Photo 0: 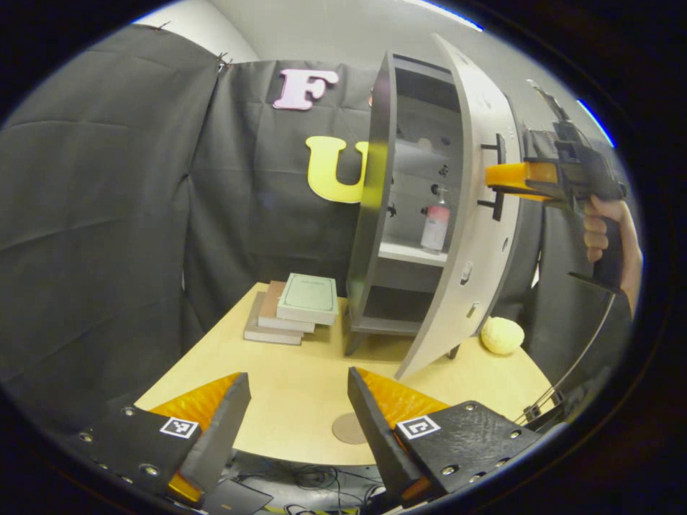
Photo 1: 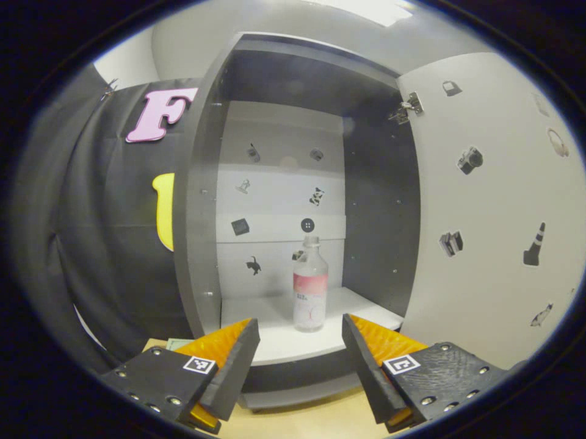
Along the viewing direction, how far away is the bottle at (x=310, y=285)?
About 12.2in.
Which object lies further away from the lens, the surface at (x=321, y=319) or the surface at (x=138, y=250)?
The surface at (x=138, y=250).
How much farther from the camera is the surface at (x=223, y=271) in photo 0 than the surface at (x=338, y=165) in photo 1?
15.2in.
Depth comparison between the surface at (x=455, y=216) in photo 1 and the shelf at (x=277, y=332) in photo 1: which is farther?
The shelf at (x=277, y=332) in photo 1.
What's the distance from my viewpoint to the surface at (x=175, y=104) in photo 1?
About 23.2in.
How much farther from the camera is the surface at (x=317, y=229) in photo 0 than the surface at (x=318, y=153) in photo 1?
16.5in.
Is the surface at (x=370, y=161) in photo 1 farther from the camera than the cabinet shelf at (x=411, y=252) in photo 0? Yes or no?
No.
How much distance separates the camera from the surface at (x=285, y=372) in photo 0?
About 20.3in.
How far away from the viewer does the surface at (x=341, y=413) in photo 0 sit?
About 16.2in.
